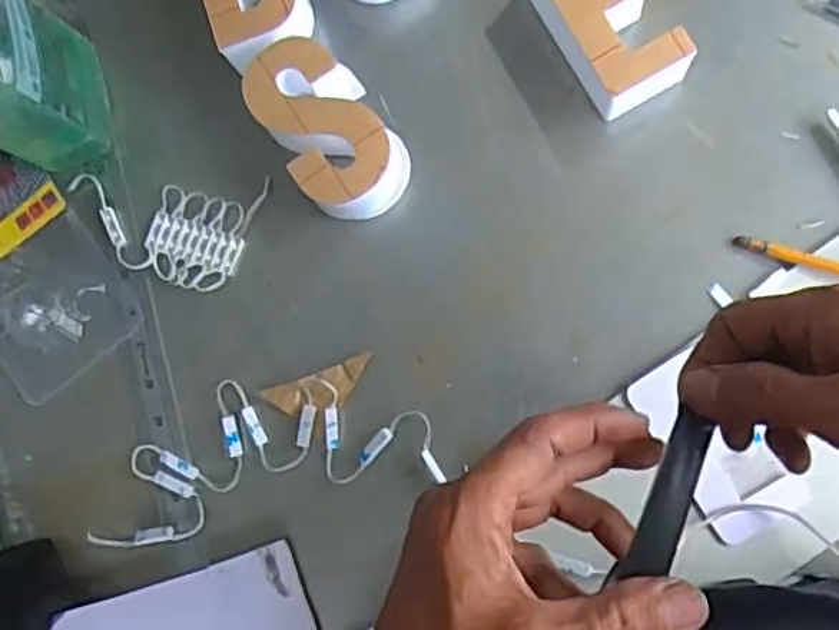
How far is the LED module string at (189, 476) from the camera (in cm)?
50.9
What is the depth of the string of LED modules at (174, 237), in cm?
53.6
